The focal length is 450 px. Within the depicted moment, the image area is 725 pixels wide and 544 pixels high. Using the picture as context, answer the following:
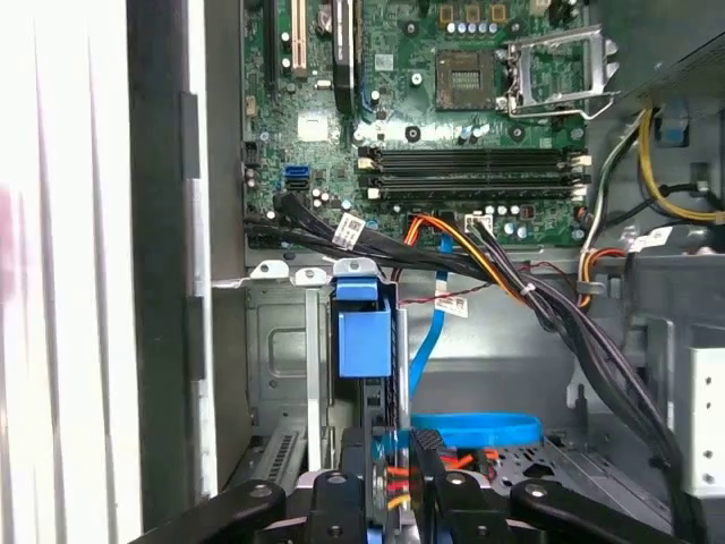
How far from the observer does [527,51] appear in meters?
0.317

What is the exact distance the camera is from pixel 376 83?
32.1 centimetres

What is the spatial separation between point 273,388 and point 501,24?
0.311m

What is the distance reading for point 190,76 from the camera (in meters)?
0.169

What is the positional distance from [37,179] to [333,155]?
22.7 centimetres

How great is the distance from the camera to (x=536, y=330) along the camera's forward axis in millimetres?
343

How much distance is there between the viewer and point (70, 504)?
0.343m

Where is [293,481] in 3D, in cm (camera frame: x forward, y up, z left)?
(24.9, -11.4, 3.7)

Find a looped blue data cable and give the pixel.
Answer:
(476, 427)

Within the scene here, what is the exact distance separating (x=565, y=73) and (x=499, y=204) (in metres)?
0.108

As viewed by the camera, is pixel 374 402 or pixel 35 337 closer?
pixel 374 402

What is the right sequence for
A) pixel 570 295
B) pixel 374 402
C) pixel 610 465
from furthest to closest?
pixel 570 295
pixel 610 465
pixel 374 402

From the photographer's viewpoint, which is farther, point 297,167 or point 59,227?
point 59,227

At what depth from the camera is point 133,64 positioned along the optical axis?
0.532 ft

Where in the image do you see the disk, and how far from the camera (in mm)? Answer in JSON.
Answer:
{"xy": [363, 336], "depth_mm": 182}

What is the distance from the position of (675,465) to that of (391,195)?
215 mm

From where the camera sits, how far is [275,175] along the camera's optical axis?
0.318m

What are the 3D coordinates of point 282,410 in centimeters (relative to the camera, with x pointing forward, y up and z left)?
(33.4, -10.0, 5.7)

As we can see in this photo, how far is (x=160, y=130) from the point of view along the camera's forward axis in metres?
0.163
